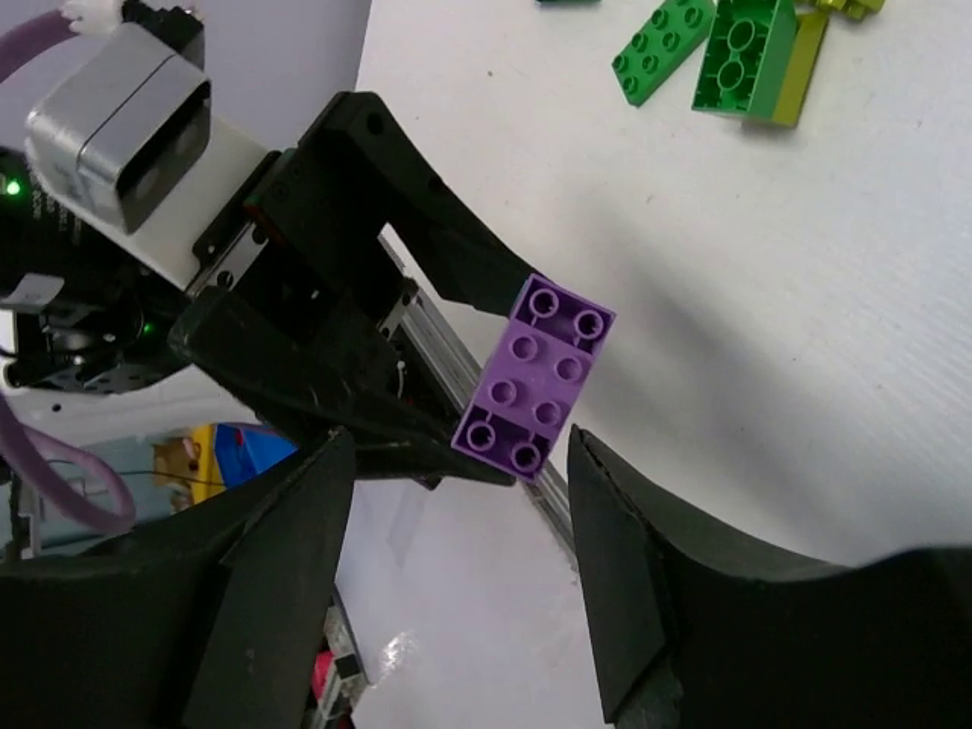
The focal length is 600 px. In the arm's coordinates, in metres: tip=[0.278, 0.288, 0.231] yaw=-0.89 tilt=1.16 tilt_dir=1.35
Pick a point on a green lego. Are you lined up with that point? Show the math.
Green lego: at (754, 31)
Where the gripper would land if it went straight down: (851, 390)
Error right in the picture ≈ -0.028 m
Error up in the picture ≈ 0.155 m
Picture right, in the arm's axes = (cos(yaw), sin(yaw)) = (cos(-0.89), sin(-0.89)) = (0.629, -0.777)
Picture up, in the arm's axes = (-sin(yaw), cos(yaw)) = (0.777, 0.629)
Move = error right × picture right + error up × picture up = -0.028 × (0.629, -0.777) + 0.155 × (0.777, 0.629) = (0.103, 0.119) m
Target = tip + move = (0.278, 0.288) + (0.103, 0.119) = (0.381, 0.407) m
Length of the move = √(0.103² + 0.119²) = 0.157 m
Lined up (within 0.02 m)? 0.157 ≥ 0.02, so no
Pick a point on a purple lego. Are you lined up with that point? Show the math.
Purple lego: at (532, 383)
Where the gripper would land if it went straight down: (851, 390)
Error right in the picture ≈ -0.027 m
Error up in the picture ≈ 0.009 m
Picture right, in the arm's axes = (cos(yaw), sin(yaw)) = (cos(-0.89), sin(-0.89)) = (0.629, -0.777)
Picture up, in the arm's axes = (-sin(yaw), cos(yaw)) = (0.777, 0.629)
Move = error right × picture right + error up × picture up = -0.027 × (0.629, -0.777) + 0.009 × (0.777, 0.629) = (-0.010, 0.027) m
Target = tip + move = (0.278, 0.288) + (-0.010, 0.027) = (0.268, 0.315) m
Length of the move = √((-0.010)² + 0.027²) = 0.029 m
Lined up (within 0.02 m)? 0.029 ≥ 0.02, so no
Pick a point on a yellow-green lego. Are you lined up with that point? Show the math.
Yellow-green lego: at (811, 23)
Where the gripper would land if it went straight down: (851, 390)
Error right in the picture ≈ -0.017 m
Error up in the picture ≈ 0.162 m
Picture right, in the arm's axes = (cos(yaw), sin(yaw)) = (cos(-0.89), sin(-0.89)) = (0.629, -0.777)
Picture up, in the arm's axes = (-sin(yaw), cos(yaw)) = (0.777, 0.629)
Move = error right × picture right + error up × picture up = -0.017 × (0.629, -0.777) + 0.162 × (0.777, 0.629) = (0.115, 0.115) m
Target = tip + move = (0.278, 0.288) + (0.115, 0.115) = (0.393, 0.403) m
Length of the move = √(0.115² + 0.115²) = 0.163 m
Lined up (within 0.02 m)? 0.163 ≥ 0.02, so no
